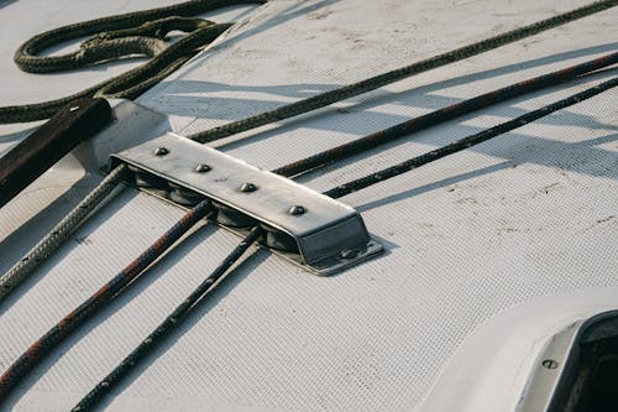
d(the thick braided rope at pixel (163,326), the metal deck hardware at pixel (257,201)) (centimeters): 14
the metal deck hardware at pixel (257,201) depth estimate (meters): 1.22
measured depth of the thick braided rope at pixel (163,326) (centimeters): 113
